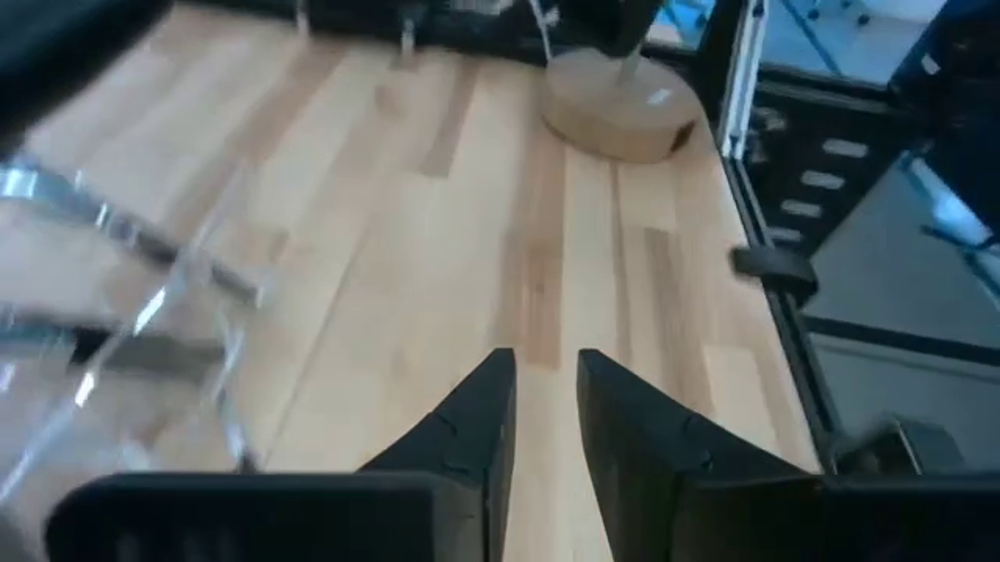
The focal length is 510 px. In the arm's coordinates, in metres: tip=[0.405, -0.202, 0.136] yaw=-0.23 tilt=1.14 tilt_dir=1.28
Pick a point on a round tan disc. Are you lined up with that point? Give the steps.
Round tan disc: pixel (622, 108)
Going straight down, the gripper lands: below the picture
Gap right in the picture ≈ 0.105 m
Gap up in the picture ≈ 0.353 m
Picture right, in the arm's axes = (cos(yaw), sin(yaw)) = (cos(-0.23), sin(-0.23)) = (0.974, -0.228)
Picture up, in the arm's axes = (-sin(yaw), cos(yaw)) = (0.228, 0.974)
Move = gap right × picture right + gap up × picture up = 0.105 × (0.974, -0.228) + 0.353 × (0.228, 0.974) = (0.183, 0.320) m
New position = tip + move = (0.405, -0.202) + (0.183, 0.320) = (0.588, 0.118) m
Distance to move = √(0.183² + 0.320²) = 0.369 m
Lined up (within 0.02 m)? 0.369 ≥ 0.02, so no
